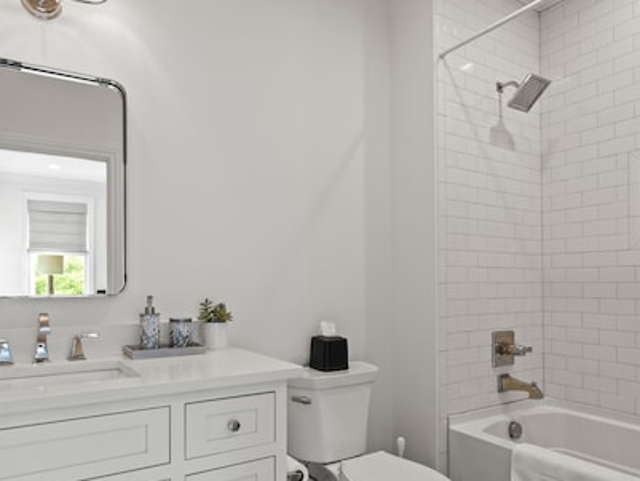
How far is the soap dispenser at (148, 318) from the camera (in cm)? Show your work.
Edges: (151, 294), (149, 349)
Real size ≈ 20.3 cm
Apparent size = √((151 - 149)² + (349 - 294)²) = 55 px
Focal length ≈ 480 px
Distance = focal length · real size / apparent size = 480 · 20.3 / 55 = 177.2 cm
